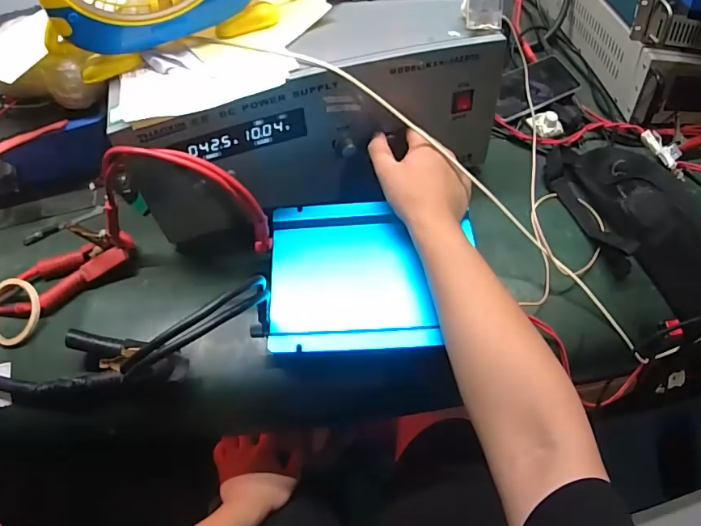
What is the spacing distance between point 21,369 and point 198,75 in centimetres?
42.3

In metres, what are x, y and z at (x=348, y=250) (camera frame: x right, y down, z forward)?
(-0.002, -0.014, 0.540)

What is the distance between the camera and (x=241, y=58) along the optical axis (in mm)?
469

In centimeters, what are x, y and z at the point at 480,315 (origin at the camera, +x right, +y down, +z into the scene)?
(11.1, 4.3, 41.2)

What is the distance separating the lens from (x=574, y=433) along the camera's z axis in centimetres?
33.0

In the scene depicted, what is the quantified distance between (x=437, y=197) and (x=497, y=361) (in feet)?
0.587

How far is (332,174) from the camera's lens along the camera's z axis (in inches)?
21.96

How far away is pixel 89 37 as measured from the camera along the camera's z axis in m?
0.433

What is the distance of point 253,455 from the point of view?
632 mm

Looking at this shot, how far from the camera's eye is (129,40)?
17.88 inches

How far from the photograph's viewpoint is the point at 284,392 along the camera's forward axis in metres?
0.554

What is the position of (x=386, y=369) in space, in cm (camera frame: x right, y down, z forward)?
(4.2, 11.8, 54.6)

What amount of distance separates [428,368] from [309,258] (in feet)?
0.624

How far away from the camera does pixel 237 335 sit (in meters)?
0.532

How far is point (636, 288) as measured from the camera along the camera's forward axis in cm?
55.2
